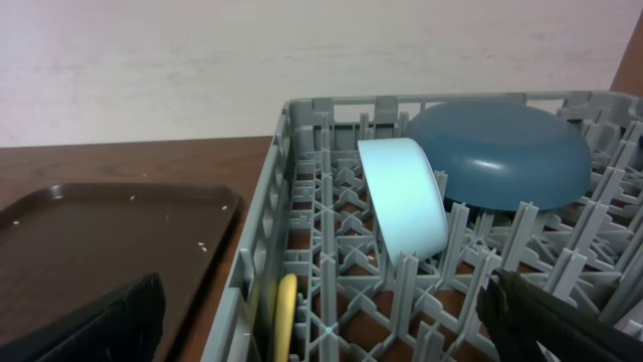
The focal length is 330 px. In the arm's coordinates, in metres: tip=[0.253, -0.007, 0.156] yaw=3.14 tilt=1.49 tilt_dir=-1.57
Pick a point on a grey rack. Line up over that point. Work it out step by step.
Grey rack: at (311, 236)
Where the gripper would land: below the image
Offset right in the image ~ -0.016 m
Offset up in the image ~ 0.204 m
Image right, in the arm's axes = (cos(yaw), sin(yaw)) = (cos(3.14), sin(3.14)) = (-1.000, 0.002)
Image up, in the arm's axes = (-sin(yaw), cos(yaw)) = (-0.002, -1.000)
Move = offset right * image right + offset up * image up = -0.016 * (-1.000, 0.002) + 0.204 * (-0.002, -1.000) = (0.016, -0.204) m
New position = tip + move = (0.253, -0.007) + (0.016, -0.204) = (0.269, -0.211) m
Distance to move = sqrt(0.016**2 + (-0.204)**2) = 0.205 m
Lined up to begin with (within 0.02 m)? 0.205 >= 0.02, so no
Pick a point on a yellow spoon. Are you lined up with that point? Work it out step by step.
Yellow spoon: at (286, 293)
Where the gripper would land: below the image
Offset right in the image ~ -0.034 m
Offset up in the image ~ 0.120 m
Image right, in the arm's axes = (cos(yaw), sin(yaw)) = (cos(3.14), sin(3.14)) = (-1.000, 0.002)
Image up, in the arm's axes = (-sin(yaw), cos(yaw)) = (-0.002, -1.000)
Move = offset right * image right + offset up * image up = -0.034 * (-1.000, 0.002) + 0.120 * (-0.002, -1.000) = (0.034, -0.120) m
New position = tip + move = (0.253, -0.007) + (0.034, -0.120) = (0.287, -0.127) m
Distance to move = sqrt(0.034**2 + (-0.120)**2) = 0.125 m
Lined up (within 0.02 m)? 0.125 >= 0.02, so no
